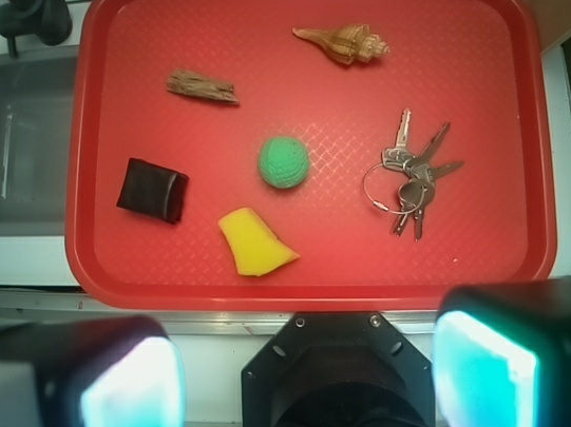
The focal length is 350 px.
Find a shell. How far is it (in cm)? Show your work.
Position in the image: (348, 43)
Edges: (340, 27), (342, 63)
Size in pixels = sqrt((342 - 340)^2 + (63 - 27)^2) = 36 px
Physical size: about 3.1 cm
Depth = focal length * physical size / size in pixels = 350 * 3.1 / 36 = 30.1 cm
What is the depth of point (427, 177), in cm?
28.9
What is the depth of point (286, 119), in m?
0.294
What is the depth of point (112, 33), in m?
0.300
